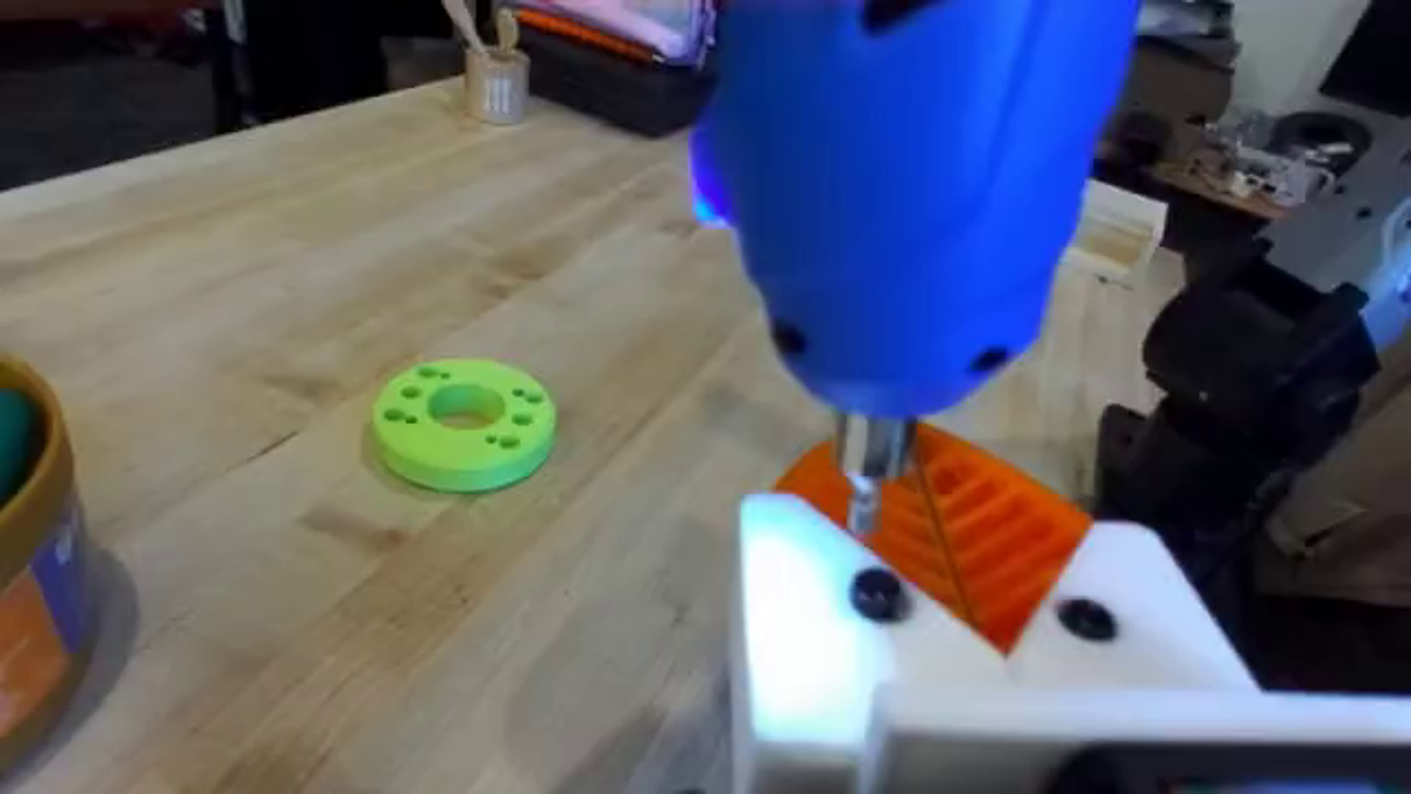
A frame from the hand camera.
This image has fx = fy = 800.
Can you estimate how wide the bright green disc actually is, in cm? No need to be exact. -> about 9 cm
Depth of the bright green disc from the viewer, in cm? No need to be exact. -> about 43 cm
